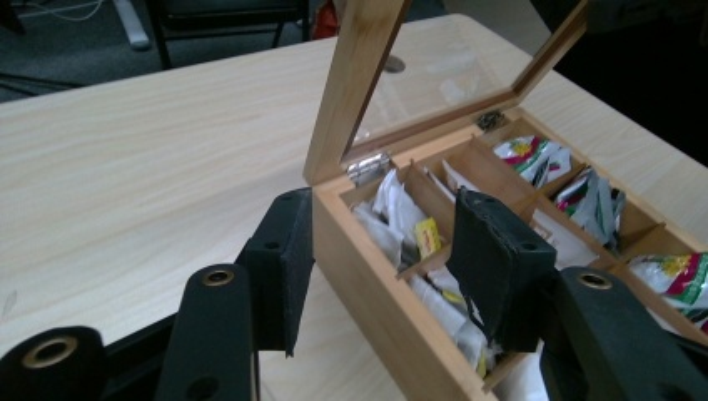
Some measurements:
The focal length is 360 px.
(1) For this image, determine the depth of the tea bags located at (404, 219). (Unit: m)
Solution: 0.239 m
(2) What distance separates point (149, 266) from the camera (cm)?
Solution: 26.5 cm
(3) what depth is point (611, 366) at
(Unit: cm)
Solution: 5.0 cm
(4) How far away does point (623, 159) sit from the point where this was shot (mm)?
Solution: 440 mm
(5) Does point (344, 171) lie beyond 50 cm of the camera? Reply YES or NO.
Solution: NO
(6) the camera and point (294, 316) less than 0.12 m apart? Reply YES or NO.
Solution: YES
